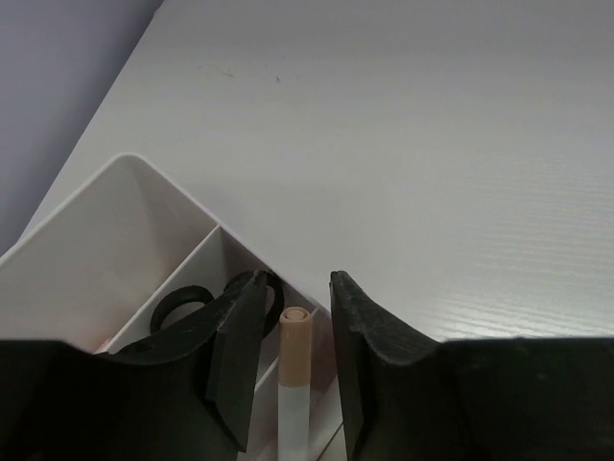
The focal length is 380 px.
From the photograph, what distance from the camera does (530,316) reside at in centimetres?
22.5

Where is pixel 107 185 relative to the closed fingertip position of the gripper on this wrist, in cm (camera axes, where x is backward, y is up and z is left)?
(-0.8, 3.7, 7.9)

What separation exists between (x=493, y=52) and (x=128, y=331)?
1.179 ft

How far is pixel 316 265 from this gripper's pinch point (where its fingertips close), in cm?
11.1

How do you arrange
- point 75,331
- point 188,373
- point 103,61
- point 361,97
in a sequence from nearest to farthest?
1. point 188,373
2. point 75,331
3. point 361,97
4. point 103,61

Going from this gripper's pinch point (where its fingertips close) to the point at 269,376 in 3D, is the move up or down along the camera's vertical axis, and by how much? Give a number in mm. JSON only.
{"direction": "down", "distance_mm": 40}

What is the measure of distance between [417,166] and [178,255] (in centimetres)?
18.5

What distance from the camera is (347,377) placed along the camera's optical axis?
9.0 cm

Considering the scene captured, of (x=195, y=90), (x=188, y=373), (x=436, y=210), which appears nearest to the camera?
(x=188, y=373)

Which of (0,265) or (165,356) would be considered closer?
(165,356)

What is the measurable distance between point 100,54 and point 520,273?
0.457 metres

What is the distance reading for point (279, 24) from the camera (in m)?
0.394

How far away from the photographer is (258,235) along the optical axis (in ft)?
0.911

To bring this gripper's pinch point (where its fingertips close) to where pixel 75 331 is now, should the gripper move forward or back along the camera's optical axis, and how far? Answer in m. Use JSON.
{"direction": "forward", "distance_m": 0.031}

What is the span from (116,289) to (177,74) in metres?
0.270

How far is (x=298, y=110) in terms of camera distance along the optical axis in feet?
1.083

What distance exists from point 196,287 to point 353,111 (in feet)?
0.727

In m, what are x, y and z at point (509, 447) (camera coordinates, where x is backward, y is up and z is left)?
(-0.028, -0.016, -0.015)

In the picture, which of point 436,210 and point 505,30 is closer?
point 436,210

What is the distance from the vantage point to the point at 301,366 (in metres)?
0.150

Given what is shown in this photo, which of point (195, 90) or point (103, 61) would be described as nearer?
point (195, 90)

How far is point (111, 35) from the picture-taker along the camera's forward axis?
16.44 inches

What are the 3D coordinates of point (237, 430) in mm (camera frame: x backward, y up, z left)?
(-103, -54, 20)

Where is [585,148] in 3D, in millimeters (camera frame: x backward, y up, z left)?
(-272, 64, -203)

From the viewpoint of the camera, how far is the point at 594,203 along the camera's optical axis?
25.2cm

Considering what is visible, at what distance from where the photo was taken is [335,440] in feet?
0.680

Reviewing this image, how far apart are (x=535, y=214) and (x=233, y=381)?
9.44 inches
